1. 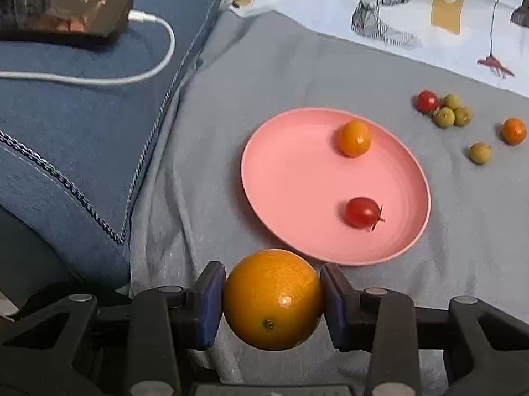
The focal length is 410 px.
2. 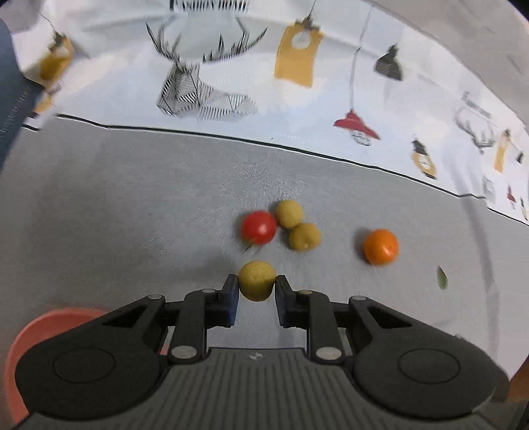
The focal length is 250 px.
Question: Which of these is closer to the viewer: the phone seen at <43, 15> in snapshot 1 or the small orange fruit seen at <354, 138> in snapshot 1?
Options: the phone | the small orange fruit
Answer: the phone

